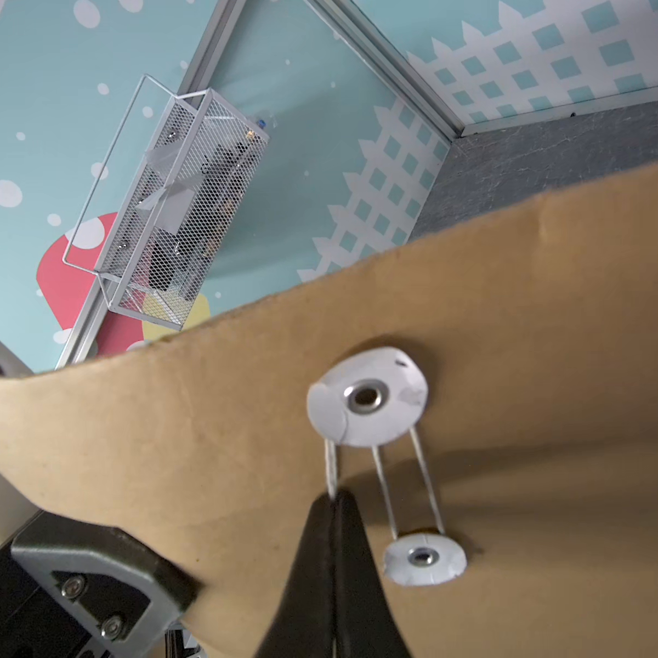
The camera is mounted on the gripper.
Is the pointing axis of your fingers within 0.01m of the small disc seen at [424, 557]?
No
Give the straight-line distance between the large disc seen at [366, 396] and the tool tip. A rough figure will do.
Looks like 4cm.
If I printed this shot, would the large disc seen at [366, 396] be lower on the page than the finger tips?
No.
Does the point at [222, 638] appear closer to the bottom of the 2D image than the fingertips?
Yes.
